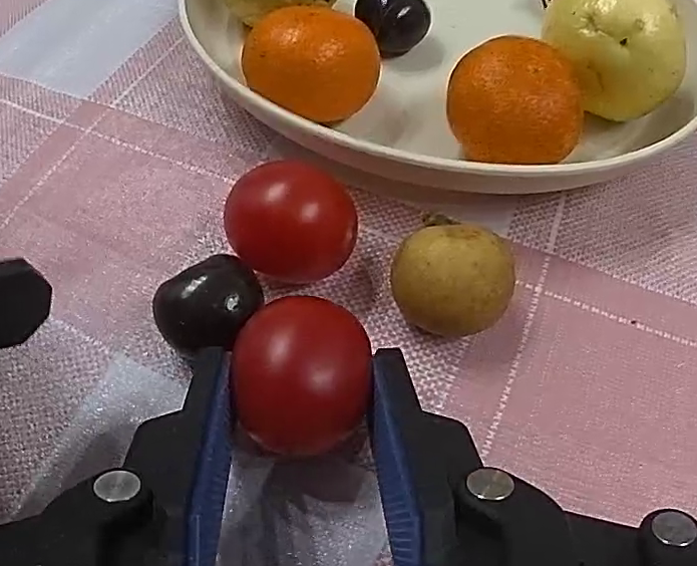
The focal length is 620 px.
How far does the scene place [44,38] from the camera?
21.5 cm

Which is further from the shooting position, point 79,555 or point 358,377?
point 358,377

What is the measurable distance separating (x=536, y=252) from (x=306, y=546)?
0.09m

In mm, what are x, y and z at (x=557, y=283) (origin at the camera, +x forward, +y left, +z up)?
(153, -54, -1)

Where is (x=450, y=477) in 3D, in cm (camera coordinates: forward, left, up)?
(8.3, -1.5, -2.8)

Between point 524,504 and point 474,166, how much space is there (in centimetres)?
8.2

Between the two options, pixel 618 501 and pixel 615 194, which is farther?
pixel 615 194

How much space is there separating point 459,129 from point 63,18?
0.18m

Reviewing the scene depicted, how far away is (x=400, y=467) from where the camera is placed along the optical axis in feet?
0.28

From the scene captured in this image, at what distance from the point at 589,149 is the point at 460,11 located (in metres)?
0.08

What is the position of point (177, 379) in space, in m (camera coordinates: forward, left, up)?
(0.138, 0.039, -0.023)

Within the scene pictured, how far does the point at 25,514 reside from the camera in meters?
0.12

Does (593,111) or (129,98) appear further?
(129,98)

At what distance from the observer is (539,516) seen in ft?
0.24

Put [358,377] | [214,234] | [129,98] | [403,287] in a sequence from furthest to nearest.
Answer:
[129,98] → [214,234] → [403,287] → [358,377]

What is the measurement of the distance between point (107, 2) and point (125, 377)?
17.6 cm

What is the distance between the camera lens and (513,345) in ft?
0.47

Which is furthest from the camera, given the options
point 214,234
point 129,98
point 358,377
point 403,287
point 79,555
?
point 129,98

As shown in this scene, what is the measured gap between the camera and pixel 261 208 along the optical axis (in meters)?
0.13

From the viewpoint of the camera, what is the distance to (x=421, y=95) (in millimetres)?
187

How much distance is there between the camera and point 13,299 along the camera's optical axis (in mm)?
102

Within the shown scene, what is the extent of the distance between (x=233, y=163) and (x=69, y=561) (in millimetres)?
133

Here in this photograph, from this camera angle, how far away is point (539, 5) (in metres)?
0.22
